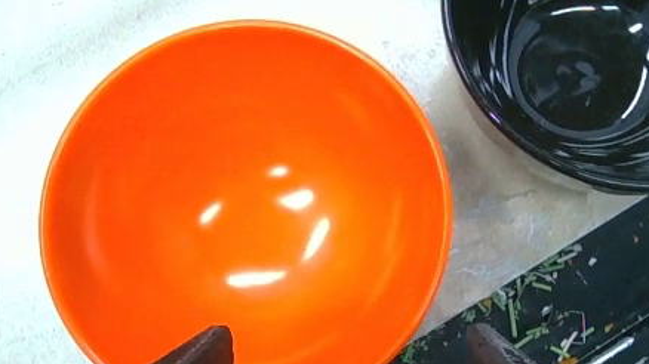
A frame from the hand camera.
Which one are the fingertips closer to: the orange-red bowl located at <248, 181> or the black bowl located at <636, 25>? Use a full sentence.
Of the orange-red bowl located at <248, 181> and the black bowl located at <636, 25>, the one the claw is nearest to is the orange-red bowl.
